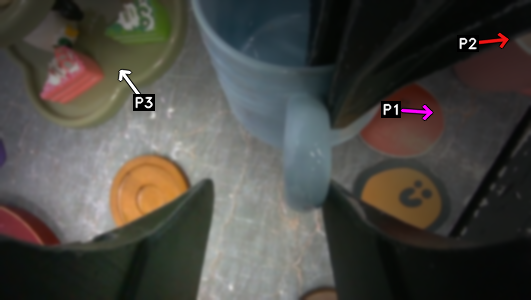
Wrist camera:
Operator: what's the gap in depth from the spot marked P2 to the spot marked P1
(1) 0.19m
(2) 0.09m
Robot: (1)
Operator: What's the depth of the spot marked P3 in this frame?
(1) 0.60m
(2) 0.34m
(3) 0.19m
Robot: (2)
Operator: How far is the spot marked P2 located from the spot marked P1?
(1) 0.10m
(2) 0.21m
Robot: (2)
